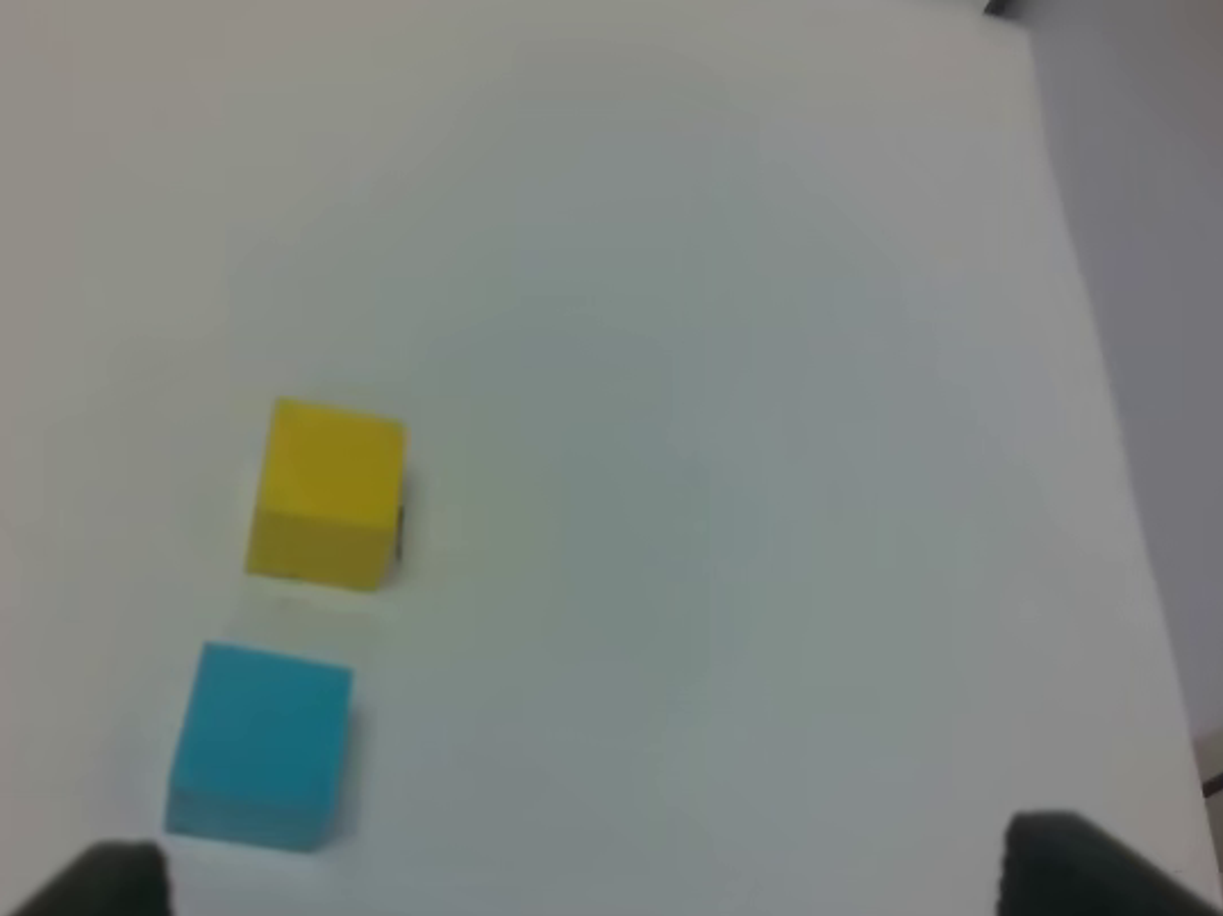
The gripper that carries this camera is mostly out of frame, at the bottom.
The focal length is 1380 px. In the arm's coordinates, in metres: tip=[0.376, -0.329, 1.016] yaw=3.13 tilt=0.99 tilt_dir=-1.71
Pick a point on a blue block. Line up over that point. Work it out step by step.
Blue block: pixel (264, 728)
Spot straight below the gripper: below the image
Gap right in the image ≈ -0.019 m
Gap up in the image ≈ 0.116 m
Image right, in the arm's axes = (cos(yaw), sin(yaw)) = (cos(3.13), sin(3.13)) = (-1.000, 0.012)
Image up, in the arm's axes = (-sin(yaw), cos(yaw)) = (-0.012, -1.000)
Move = gap right · image right + gap up · image up = -0.019 · (-1.000, 0.012) + 0.116 · (-0.012, -1.000) = (0.018, -0.116) m
Target = tip + move = (0.376, -0.329) + (0.018, -0.116) = (0.394, -0.445) m
Distance to move = √(0.018² + (-0.116)²) = 0.117 m
Lined up before the move (within 0.02 m)? 0.117 ≥ 0.02, so no
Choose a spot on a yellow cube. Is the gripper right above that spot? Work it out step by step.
Yellow cube: pixel (326, 512)
Spot straight below the gripper: below the image
Gap right in the image ≈ -0.008 m
Gap up in the image ≈ 0.180 m
Image right, in the arm's axes = (cos(yaw), sin(yaw)) = (cos(3.13), sin(3.13)) = (-1.000, 0.012)
Image up, in the arm's axes = (-sin(yaw), cos(yaw)) = (-0.012, -1.000)
Move = gap right · image right + gap up · image up = -0.008 · (-1.000, 0.012) + 0.180 · (-0.012, -1.000) = (0.006, -0.180) m
Target = tip + move = (0.376, -0.329) + (0.006, -0.180) = (0.382, -0.509) m
Distance to move = √(0.006² + (-0.180)²) = 0.180 m
Lined up (within 0.02 m)? 0.180 ≥ 0.02, so no
